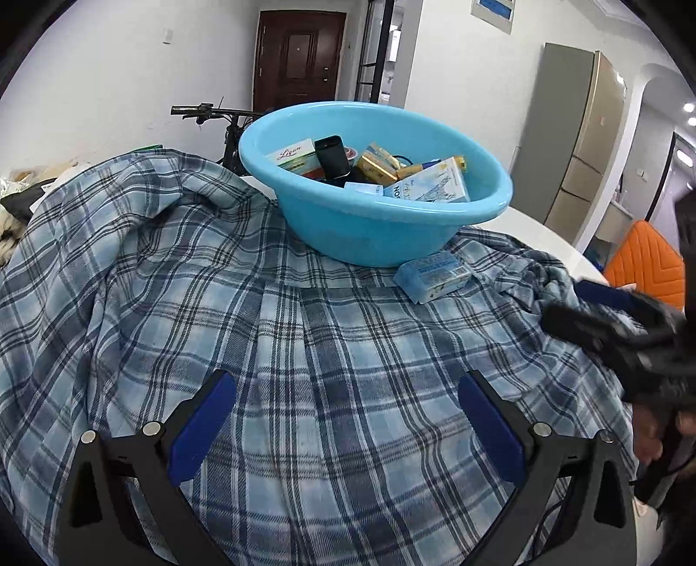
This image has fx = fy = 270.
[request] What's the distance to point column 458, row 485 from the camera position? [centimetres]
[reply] 14 cm.
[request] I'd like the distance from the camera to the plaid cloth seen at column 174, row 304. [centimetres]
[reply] 19 cm.
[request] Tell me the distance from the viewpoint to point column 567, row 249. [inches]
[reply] 18 in.
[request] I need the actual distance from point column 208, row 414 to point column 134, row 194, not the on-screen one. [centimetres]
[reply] 22 cm.
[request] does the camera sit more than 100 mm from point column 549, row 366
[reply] Yes.
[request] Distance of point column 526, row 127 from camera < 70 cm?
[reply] No.
